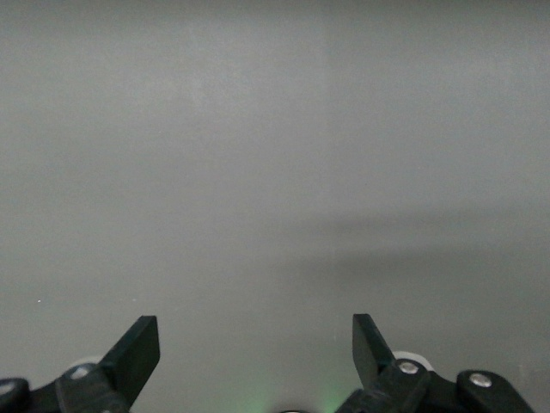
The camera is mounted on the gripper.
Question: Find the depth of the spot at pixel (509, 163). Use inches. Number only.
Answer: 21.9

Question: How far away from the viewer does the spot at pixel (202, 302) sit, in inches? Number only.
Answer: 24.7

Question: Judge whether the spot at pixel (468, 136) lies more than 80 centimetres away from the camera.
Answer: No

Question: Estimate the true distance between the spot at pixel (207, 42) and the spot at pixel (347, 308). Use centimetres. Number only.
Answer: 52.0

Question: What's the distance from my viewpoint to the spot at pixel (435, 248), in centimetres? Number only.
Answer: 59.1

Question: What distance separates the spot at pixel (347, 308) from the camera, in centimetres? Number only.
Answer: 62.0

